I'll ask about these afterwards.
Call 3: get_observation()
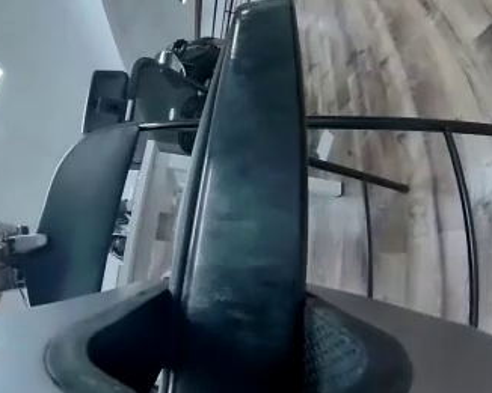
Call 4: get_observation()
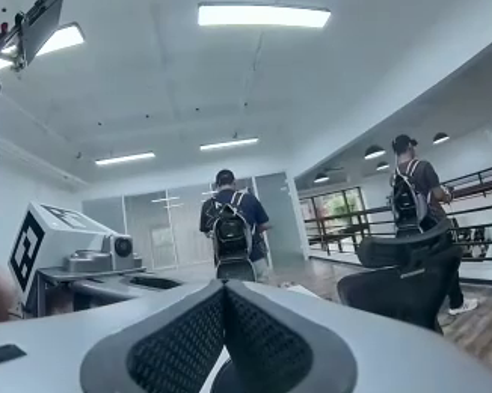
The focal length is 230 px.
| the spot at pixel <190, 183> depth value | 494.8 cm. |
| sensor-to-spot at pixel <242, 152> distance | 517.9 cm. |
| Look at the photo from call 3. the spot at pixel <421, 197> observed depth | 52.7 cm. |
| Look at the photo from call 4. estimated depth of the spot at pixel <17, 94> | 225.7 cm. |
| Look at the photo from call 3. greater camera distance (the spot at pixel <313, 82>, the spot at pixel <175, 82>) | The spot at pixel <313, 82>. |
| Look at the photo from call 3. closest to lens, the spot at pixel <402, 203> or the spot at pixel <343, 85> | The spot at pixel <402, 203>. |
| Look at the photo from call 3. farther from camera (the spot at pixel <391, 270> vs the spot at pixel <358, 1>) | The spot at pixel <358, 1>. |
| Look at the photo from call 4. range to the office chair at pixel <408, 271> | 70.1 cm. |
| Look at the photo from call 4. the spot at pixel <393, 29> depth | 216.1 cm. |
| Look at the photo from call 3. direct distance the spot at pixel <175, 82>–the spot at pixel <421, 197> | 104.7 cm. |
